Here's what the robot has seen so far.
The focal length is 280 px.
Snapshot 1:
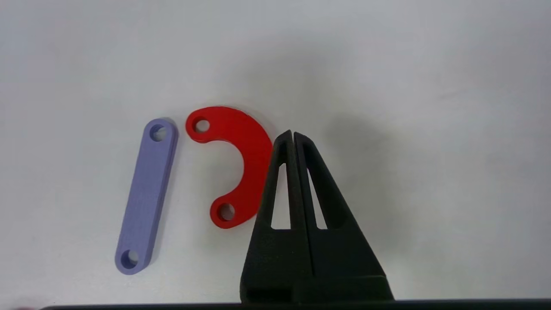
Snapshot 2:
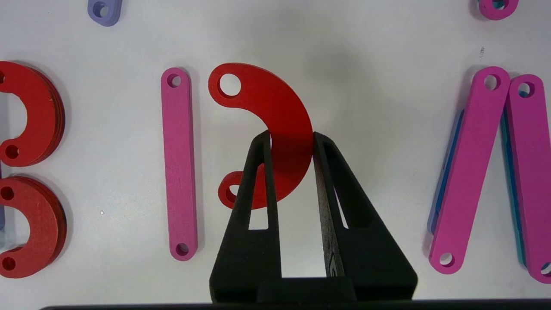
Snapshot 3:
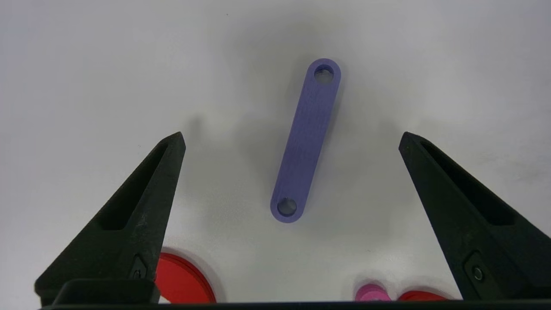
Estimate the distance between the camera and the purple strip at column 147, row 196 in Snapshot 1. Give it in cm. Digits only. 15.5
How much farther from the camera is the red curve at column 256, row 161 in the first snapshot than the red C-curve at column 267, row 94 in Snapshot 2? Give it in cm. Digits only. 3.3
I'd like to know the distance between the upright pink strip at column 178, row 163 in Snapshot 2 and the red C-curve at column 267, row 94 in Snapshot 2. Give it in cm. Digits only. 9.3
